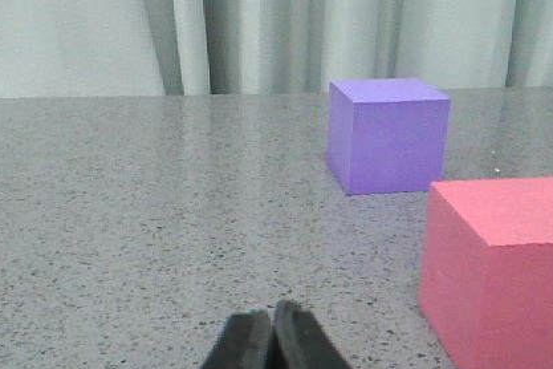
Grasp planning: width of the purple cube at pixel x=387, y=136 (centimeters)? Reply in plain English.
The breadth of the purple cube at pixel x=387, y=136 is about 7.9 centimeters.
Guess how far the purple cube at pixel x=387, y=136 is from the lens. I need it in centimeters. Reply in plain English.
Along the camera's viewing axis, the purple cube at pixel x=387, y=136 is 39.5 centimeters out.
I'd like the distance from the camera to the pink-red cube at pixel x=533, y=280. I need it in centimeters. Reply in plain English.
The distance from the camera to the pink-red cube at pixel x=533, y=280 comes out to 22.4 centimeters.
